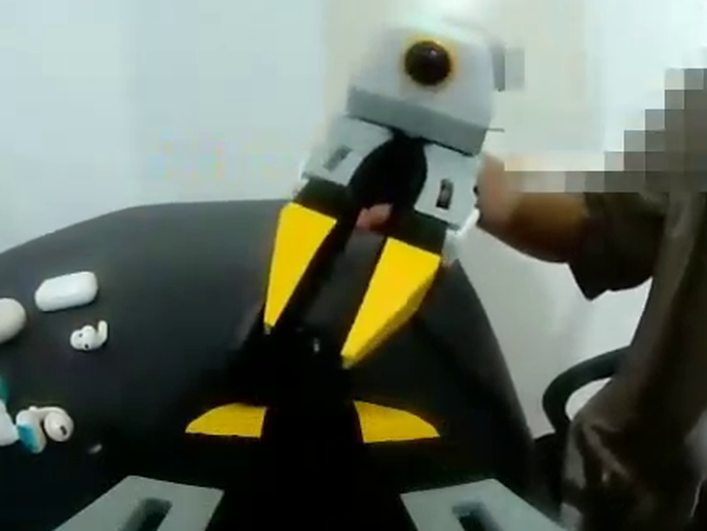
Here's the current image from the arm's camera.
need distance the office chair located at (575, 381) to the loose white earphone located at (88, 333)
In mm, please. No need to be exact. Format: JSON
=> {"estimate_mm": 527}
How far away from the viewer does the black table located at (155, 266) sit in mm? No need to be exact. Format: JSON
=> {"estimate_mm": 312}
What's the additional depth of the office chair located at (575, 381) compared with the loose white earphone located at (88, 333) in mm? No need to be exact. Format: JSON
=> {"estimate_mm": 221}
